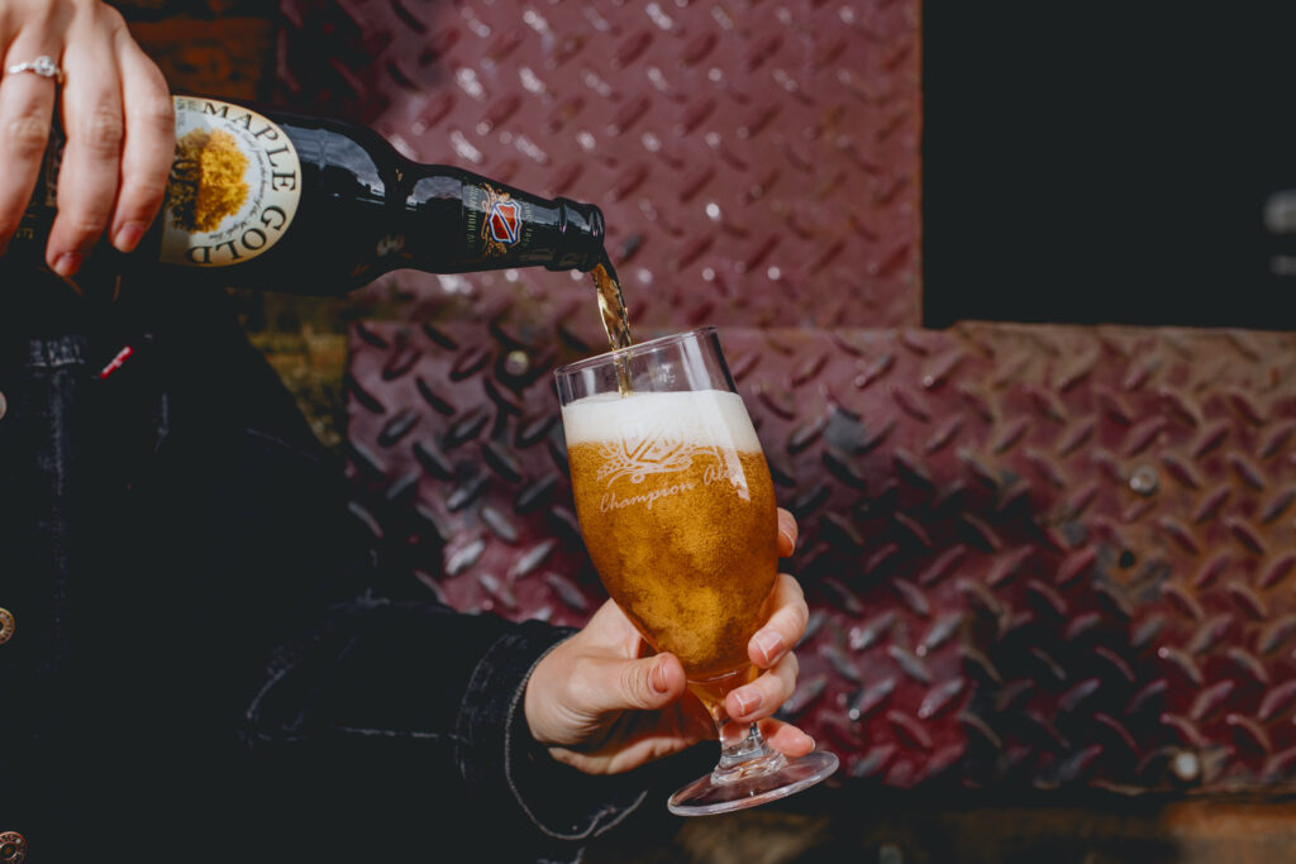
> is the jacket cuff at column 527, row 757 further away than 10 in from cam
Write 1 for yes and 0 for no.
1
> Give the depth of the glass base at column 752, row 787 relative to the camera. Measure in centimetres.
~35.8 cm
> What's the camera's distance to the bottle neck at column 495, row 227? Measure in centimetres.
~42.7 cm
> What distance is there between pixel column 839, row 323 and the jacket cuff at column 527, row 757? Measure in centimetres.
~31.3 cm
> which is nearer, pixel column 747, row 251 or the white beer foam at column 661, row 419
the white beer foam at column 661, row 419
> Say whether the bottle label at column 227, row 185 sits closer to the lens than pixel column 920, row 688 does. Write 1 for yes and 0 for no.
1
